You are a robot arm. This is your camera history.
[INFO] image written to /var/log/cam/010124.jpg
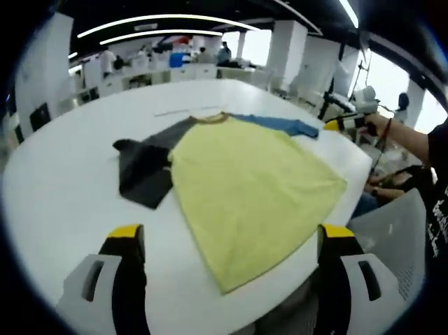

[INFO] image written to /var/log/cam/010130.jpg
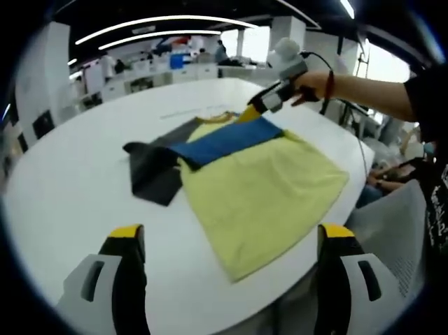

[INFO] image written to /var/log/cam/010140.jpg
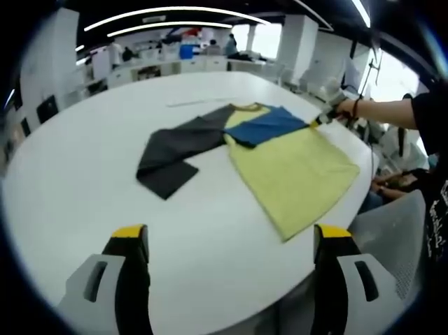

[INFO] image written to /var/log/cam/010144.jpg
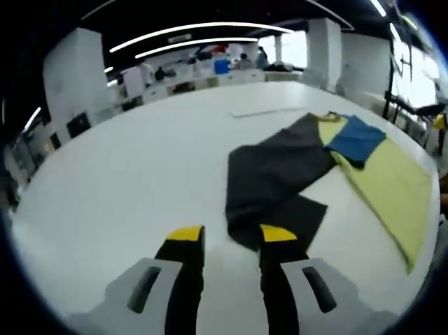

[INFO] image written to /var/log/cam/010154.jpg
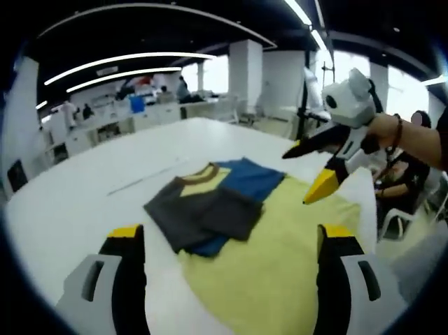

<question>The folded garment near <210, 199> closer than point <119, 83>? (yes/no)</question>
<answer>yes</answer>
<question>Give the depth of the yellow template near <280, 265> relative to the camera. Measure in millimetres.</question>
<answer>177 millimeters</answer>
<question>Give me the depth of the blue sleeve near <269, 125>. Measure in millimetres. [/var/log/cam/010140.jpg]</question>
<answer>409 millimeters</answer>
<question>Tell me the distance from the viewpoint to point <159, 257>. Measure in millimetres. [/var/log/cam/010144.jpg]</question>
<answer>66 millimeters</answer>
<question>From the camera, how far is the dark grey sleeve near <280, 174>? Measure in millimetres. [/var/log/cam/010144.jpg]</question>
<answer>194 millimeters</answer>
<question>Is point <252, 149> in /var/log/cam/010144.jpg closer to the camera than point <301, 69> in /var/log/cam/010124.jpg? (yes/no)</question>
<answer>yes</answer>
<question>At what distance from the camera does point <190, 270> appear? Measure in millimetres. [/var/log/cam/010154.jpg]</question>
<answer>170 millimeters</answer>
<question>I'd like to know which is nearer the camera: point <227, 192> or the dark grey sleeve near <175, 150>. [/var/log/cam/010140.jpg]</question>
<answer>point <227, 192></answer>
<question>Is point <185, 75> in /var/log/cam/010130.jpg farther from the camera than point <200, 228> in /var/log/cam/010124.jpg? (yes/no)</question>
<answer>yes</answer>
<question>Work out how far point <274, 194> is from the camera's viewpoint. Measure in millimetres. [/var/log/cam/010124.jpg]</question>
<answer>253 millimeters</answer>
